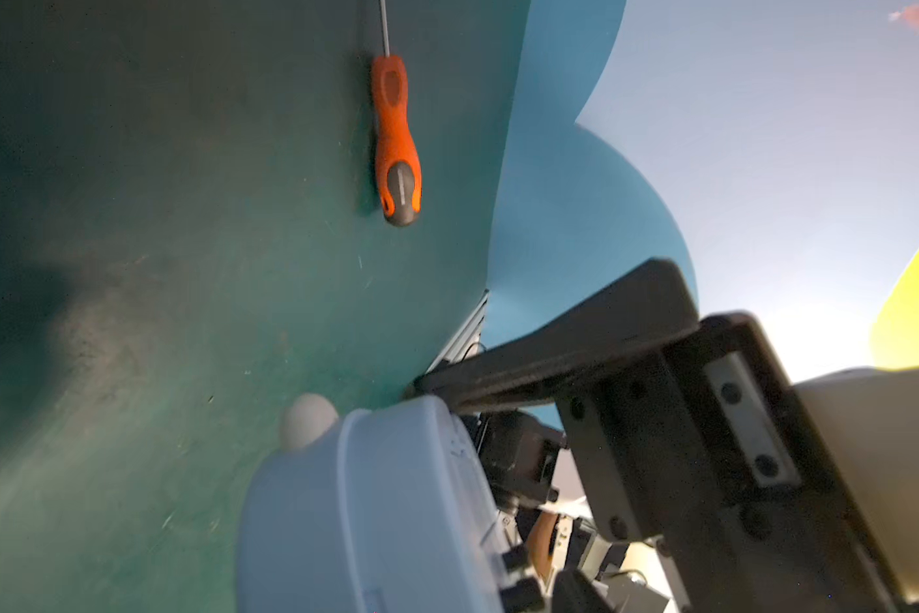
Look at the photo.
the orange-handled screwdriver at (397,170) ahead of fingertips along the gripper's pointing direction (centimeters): 18.8
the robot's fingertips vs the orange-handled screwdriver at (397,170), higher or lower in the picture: lower
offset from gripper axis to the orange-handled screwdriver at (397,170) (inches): 0.7 left, 2.0 up
